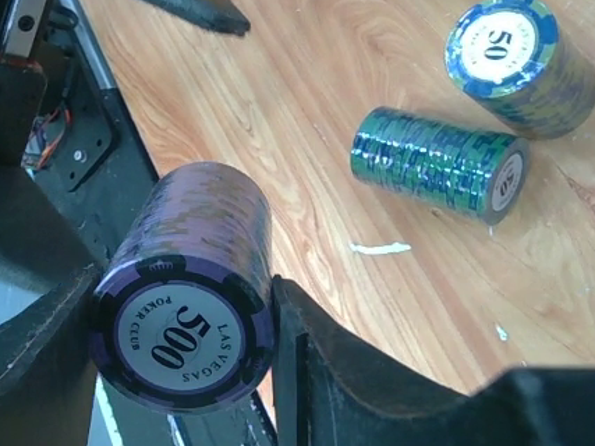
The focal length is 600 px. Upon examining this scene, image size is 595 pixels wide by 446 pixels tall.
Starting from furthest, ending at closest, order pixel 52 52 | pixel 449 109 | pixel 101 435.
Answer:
1. pixel 52 52
2. pixel 101 435
3. pixel 449 109

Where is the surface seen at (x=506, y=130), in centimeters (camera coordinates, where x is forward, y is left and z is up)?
(29.4, -9.6, 4.3)

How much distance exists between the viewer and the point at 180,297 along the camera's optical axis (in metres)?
0.118

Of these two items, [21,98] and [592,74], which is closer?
[21,98]

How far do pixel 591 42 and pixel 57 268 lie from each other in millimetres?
244

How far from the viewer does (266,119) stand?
1.230 feet

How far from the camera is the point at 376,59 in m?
0.337

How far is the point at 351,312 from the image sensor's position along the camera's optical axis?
12.92 inches

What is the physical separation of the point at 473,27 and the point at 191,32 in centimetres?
24.0

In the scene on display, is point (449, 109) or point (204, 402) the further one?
point (449, 109)

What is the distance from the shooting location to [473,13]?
0.787ft

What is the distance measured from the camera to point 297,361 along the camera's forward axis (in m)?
0.095

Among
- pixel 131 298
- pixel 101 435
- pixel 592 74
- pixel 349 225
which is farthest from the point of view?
pixel 101 435

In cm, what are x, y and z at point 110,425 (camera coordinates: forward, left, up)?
(41.9, 13.5, -14.7)

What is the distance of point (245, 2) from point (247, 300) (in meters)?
0.323

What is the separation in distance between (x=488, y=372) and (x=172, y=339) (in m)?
0.205

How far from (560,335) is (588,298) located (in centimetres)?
1.9

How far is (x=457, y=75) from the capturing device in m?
0.240

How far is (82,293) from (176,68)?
1.105 ft

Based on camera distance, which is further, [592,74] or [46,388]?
[592,74]

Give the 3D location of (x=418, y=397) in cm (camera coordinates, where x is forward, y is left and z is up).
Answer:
(7.6, -1.4, -2.1)

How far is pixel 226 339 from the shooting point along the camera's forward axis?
0.397ft

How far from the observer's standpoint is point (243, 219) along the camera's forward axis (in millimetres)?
146
